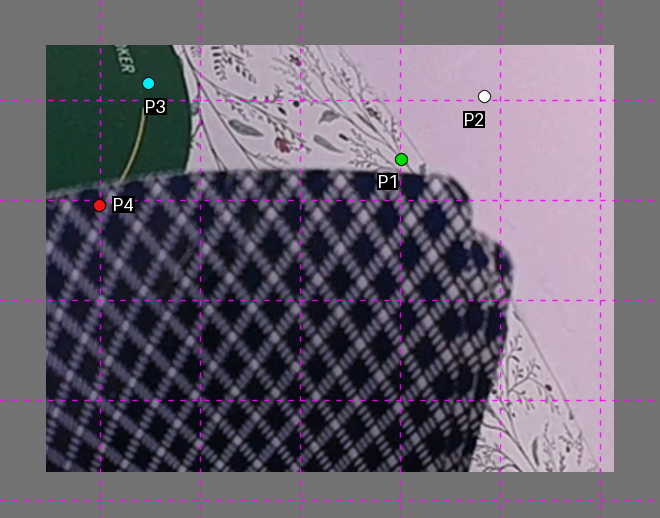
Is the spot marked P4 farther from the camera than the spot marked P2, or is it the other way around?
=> Of the spot marked P4 and the spot marked P2, the more remote from the camera is the spot marked P2.
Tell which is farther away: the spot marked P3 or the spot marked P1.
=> Between the spot marked P3 and the spot marked P1, the greater distance from the camera belongs to the spot marked P1.
